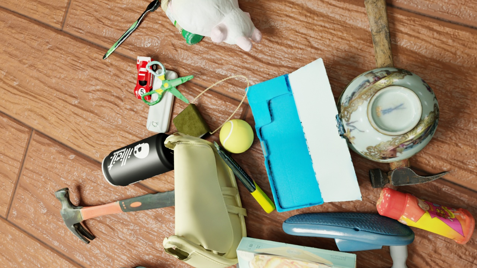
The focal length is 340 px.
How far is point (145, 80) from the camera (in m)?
0.723
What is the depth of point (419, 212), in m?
0.528
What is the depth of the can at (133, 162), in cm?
70.8
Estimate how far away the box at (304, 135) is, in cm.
61.4
